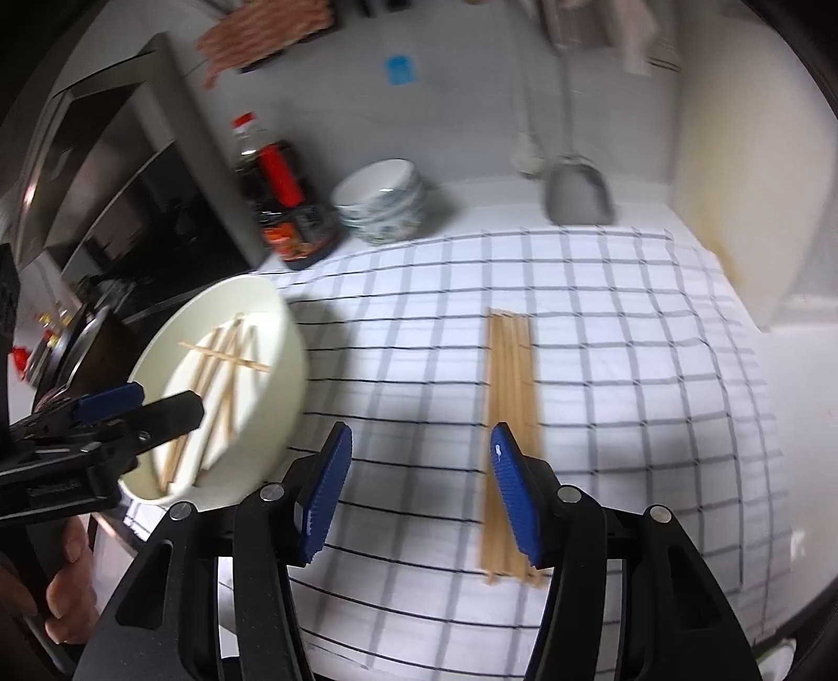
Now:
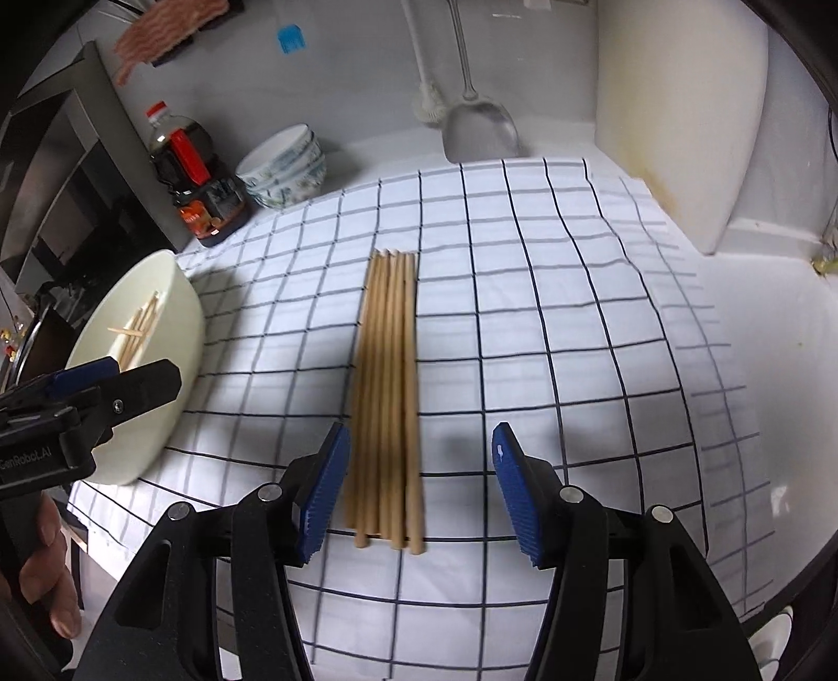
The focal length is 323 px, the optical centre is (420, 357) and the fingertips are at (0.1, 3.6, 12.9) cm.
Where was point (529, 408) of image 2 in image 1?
[628, 470]
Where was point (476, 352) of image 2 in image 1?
[588, 420]
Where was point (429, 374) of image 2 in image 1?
[548, 437]
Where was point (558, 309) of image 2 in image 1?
[651, 384]
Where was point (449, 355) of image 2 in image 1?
[565, 421]
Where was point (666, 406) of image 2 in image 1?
[723, 470]
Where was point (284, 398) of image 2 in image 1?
[406, 448]
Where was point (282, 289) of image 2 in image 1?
[391, 334]
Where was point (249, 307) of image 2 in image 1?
[356, 348]
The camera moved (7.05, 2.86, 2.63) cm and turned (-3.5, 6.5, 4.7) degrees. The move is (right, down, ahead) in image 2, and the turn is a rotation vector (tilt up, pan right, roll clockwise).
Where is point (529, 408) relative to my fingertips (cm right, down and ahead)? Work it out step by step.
Same point in image 1: (628, 470)
Lens distortion: too large to triangulate
Depth: about 18.8 cm
Right of the camera: about 6.7 cm
Down from the camera: about 3.1 cm
Offset = (right, down, depth) - fingertips = (6.7, 3.1, 18.8) - (0.1, 3.6, 12.9) = (6.6, -0.5, 5.9) cm
Is that point where the fingertips would close? no
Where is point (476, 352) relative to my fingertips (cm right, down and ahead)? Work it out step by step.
Same point in image 1: (588, 420)
Lens distortion: too large to triangulate
Depth: about 21.7 cm
Right of the camera = (x - centre x) * depth / focal length = (476 - 420) * 21.7 / 323 = 3.8 cm
Down from the camera = (y - centre y) * depth / focal length = (352 - 357) * 21.7 / 323 = -0.3 cm
Offset = (right, down, depth) - fingertips = (3.8, -0.3, 21.7) - (0.1, 3.6, 12.9) = (3.7, -3.9, 8.8) cm
Is that point where the fingertips would close? no
